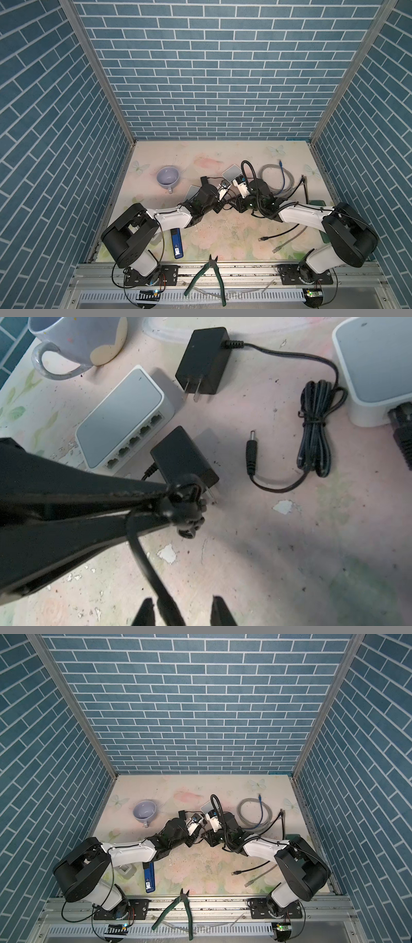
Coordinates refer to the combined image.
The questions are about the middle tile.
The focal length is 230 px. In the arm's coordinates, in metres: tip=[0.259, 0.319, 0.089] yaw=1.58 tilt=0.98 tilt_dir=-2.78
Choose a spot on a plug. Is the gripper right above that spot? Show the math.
Plug: at (171, 618)
Where the gripper would land: (229, 600)
Offset right in the image ≈ 0.011 m (measured parallel to the ground, though from here the point appears left of the landing spot)
Offset up in the image ≈ -0.001 m
Image right, in the arm's axes = (cos(yaw), sin(yaw)) = (cos(1.58), sin(1.58)) = (-0.009, 1.000)
Image up, in the arm's axes = (-sin(yaw), cos(yaw)) = (-1.000, -0.009)
Move = offset right * image right + offset up * image up = 0.011 * (-0.009, 1.000) + (-0.001) * (-1.000, -0.009) = (0.001, 0.011) m
Target = tip + move = (0.259, 0.319) + (0.001, 0.011) = (0.260, 0.330) m
Distance to move = sqrt(0.001^2 + 0.011^2) = 0.011 m
Lined up (within 0.02 m)? 0.011 < 0.02, so yes
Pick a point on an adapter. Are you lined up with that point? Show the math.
Adapter: at (181, 456)
Where the gripper would land: (229, 600)
Offset right in the image ≈ -0.020 m
Offset up in the image ≈ 0.095 m
Image right, in the arm's axes = (cos(yaw), sin(yaw)) = (cos(1.58), sin(1.58)) = (-0.009, 1.000)
Image up, in the arm's axes = (-sin(yaw), cos(yaw)) = (-1.000, -0.009)
Move = offset right * image right + offset up * image up = -0.020 * (-0.009, 1.000) + 0.095 * (-1.000, -0.009) = (-0.095, -0.021) m
Target = tip + move = (0.259, 0.319) + (-0.095, -0.021) = (0.164, 0.298) m
Distance to move = sqrt((-0.095)^2 + (-0.021)^2) = 0.097 m
Lined up (within 0.02 m)? 0.097 >= 0.02, so no
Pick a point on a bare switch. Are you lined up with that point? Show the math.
Bare switch: at (123, 419)
Where the gripper would land: (229, 600)
Offset right in the image ≈ -0.085 m
Offset up in the image ≈ 0.154 m
Image right, in the arm's axes = (cos(yaw), sin(yaw)) = (cos(1.58), sin(1.58)) = (-0.009, 1.000)
Image up, in the arm's axes = (-sin(yaw), cos(yaw)) = (-1.000, -0.009)
Move = offset right * image right + offset up * image up = -0.085 * (-0.009, 1.000) + 0.154 * (-1.000, -0.009) = (-0.153, -0.086) m
Target = tip + move = (0.259, 0.319) + (-0.153, -0.086) = (0.106, 0.233) m
Distance to move = sqrt((-0.153)^2 + (-0.086)^2) = 0.176 m
Lined up (within 0.02 m)? 0.176 >= 0.02, so no
